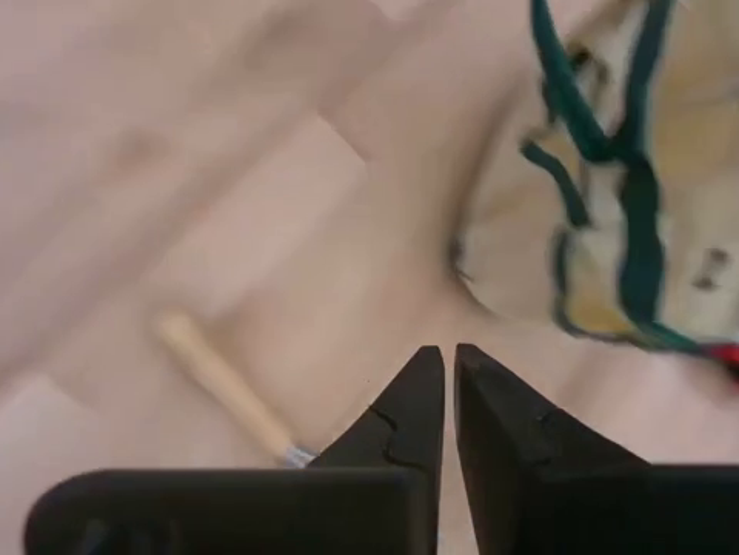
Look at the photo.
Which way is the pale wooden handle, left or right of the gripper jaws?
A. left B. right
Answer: A.
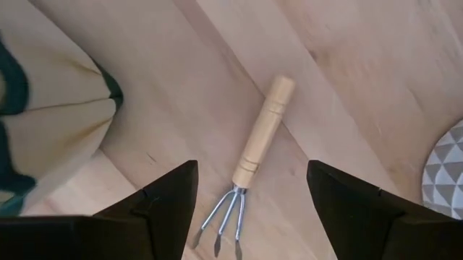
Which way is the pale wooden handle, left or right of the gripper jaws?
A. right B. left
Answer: A.
